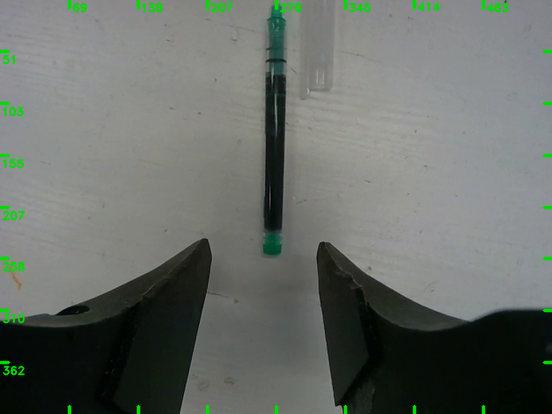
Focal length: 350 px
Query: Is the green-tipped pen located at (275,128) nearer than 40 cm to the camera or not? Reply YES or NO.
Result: YES
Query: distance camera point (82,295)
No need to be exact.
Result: 19 cm
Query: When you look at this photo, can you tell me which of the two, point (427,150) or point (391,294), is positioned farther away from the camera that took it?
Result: point (427,150)
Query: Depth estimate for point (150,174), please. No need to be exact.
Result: 17 cm
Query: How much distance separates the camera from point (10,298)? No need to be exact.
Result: 19 cm
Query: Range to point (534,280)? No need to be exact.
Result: 18 cm
